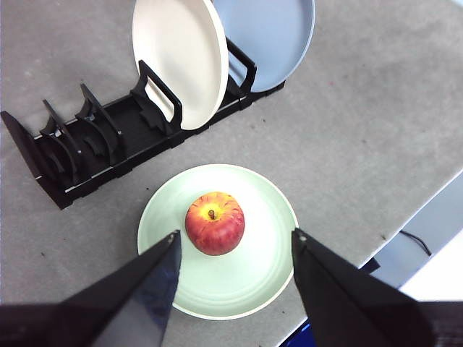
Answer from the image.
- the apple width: 0.068 m
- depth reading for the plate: 0.407 m
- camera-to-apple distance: 0.364 m
